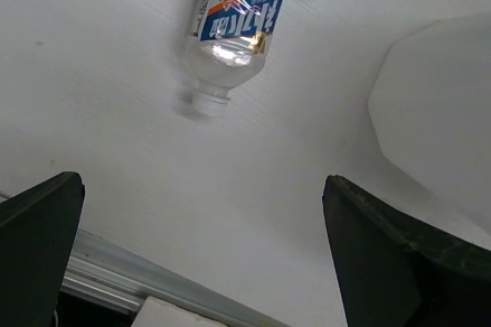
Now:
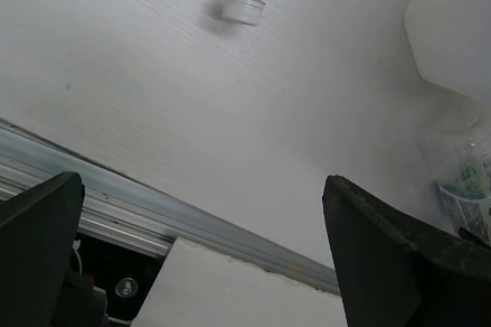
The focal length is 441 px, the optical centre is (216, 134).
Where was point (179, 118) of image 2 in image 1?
[153, 190]
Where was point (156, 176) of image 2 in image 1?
[130, 241]
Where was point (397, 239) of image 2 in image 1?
on the gripper
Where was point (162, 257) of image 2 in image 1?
[134, 313]
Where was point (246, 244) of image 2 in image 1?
[214, 304]
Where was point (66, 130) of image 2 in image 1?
hidden
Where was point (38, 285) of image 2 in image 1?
on the gripper
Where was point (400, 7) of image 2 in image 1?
[365, 93]
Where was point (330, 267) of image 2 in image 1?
[294, 326]
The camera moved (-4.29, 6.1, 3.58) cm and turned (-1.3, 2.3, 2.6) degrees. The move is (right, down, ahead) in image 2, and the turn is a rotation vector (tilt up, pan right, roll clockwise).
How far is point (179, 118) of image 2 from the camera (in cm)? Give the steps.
In image 1: (153, 190)
Lens distortion: small
With the camera's turn undone = (153, 190) rotated by (1.3, -2.3, -2.6) degrees = (137, 183)
Disparity in y = 183 - 118 = 65 px
Pixels from centre = 183 - 134 = 49 px
Depth = (focal length * move down - pixels from centre * move ahead) / disparity = (441 * 6.1 - 49 * 3.58) / 65 = (2690.1 - 175.42) / 65 = 2514.68 / 65 = 38.7 cm
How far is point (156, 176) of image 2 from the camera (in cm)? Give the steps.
In image 1: (130, 241)
Lens distortion: small
With the camera's turn undone = (130, 241) rotated by (1.3, -2.3, -2.6) degrees = (117, 236)
Disparity in y = 236 - 176 = 60 px
Pixels from centre = 236 - 134 = 102 px
Depth = (focal length * move down - pixels from centre * move ahead) / disparity = (441 * 6.1 - 102 * 3.58) / 60 = (2690.1 - 365.16) / 60 = 2324.94 / 60 = 38.7 cm
